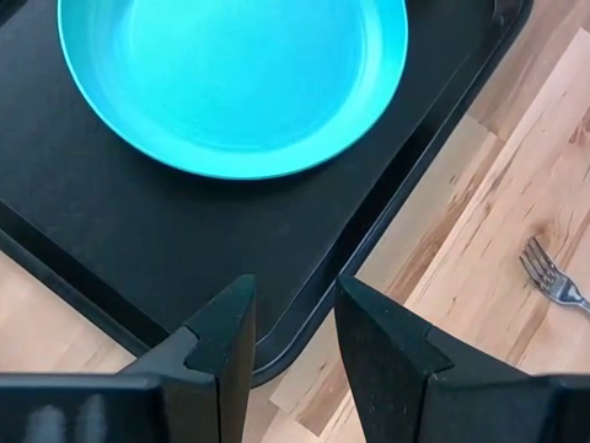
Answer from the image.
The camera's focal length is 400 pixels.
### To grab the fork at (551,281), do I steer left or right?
right

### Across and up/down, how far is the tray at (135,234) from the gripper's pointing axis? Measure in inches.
left by 4.0 inches; down by 1.9 inches

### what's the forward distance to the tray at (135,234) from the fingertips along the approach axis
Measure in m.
0.170 meters

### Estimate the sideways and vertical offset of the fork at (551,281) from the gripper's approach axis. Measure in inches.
right by 8.7 inches; down by 3.7 inches

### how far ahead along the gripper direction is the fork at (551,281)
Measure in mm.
187 millimeters

